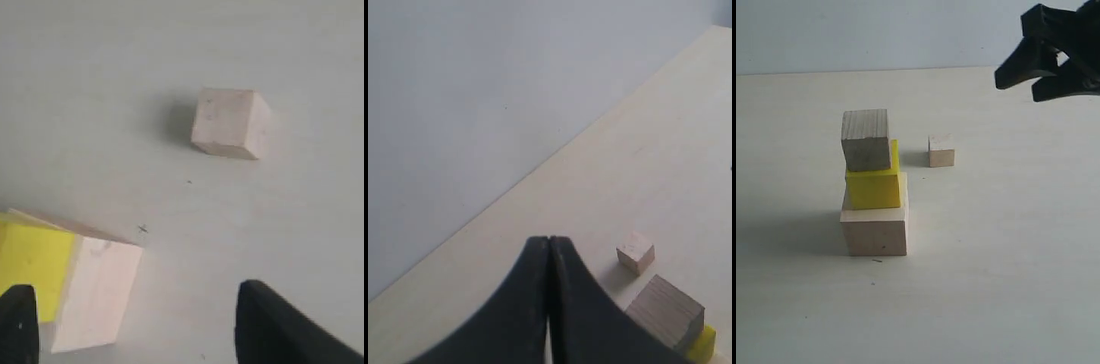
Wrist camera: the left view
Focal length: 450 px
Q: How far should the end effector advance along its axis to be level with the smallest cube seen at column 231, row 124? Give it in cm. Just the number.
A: 19.5
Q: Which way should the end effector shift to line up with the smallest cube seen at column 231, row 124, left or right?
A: right
